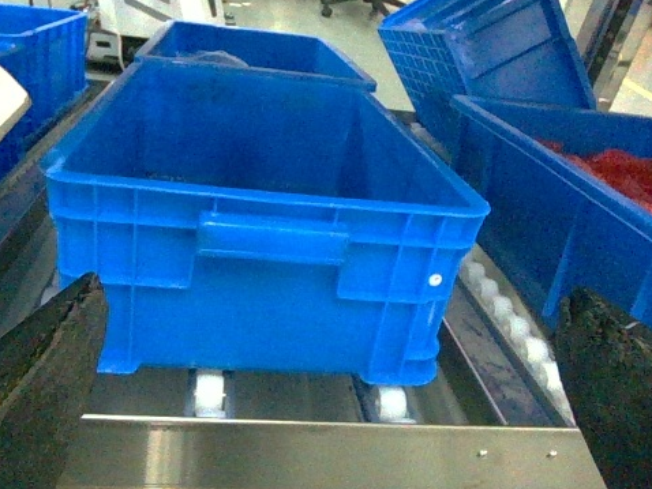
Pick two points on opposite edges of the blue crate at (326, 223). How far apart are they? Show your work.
Real size ≈ 30.1 cm
Endpoints: (50, 212), (477, 230)
Size in pixels = √((477 − 50)² + (230 − 212)²) = 427 px
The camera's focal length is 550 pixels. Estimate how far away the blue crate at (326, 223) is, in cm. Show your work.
Distance = focal length × real size / size in pixels = 550 × 30.1 / 427 = 38.8 cm
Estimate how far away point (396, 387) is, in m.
0.452
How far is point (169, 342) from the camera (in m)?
0.414
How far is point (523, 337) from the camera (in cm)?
56.0
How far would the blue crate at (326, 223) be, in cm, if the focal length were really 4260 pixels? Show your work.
Distance = focal length × real size / size in pixels = 4260 × 30.1 / 427 = 300.3 cm
